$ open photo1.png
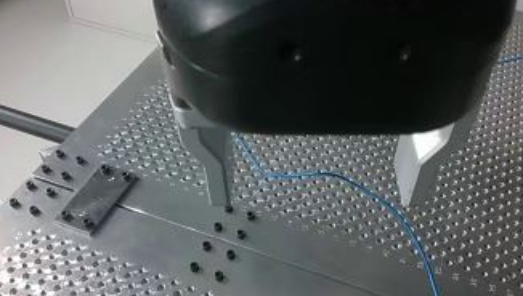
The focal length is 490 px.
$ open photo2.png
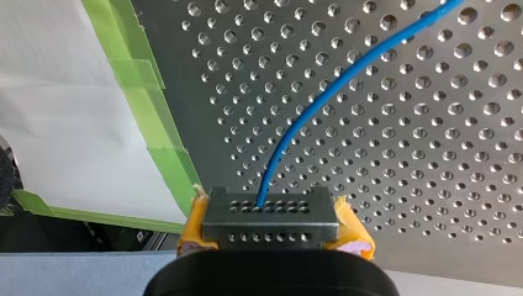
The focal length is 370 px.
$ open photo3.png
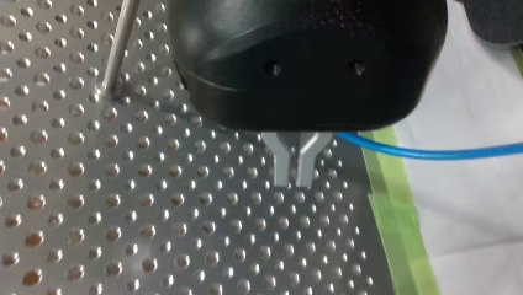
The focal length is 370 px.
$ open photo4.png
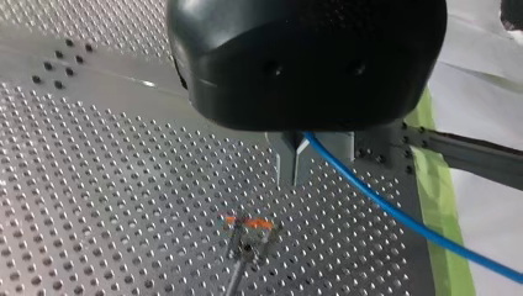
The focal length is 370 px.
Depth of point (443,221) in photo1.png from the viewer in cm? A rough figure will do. 59
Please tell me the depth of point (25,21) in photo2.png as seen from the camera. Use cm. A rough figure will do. 31
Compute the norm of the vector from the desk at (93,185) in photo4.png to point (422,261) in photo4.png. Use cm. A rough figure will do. 39
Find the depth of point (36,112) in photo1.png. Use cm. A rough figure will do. 175
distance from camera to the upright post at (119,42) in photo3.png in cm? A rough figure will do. 21
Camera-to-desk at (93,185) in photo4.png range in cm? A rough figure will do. 43
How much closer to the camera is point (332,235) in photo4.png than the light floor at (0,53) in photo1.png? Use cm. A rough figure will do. 154
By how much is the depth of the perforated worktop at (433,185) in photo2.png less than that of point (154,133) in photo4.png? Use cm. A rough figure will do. 20
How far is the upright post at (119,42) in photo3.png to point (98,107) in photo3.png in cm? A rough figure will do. 5
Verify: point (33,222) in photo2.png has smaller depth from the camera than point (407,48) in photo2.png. No
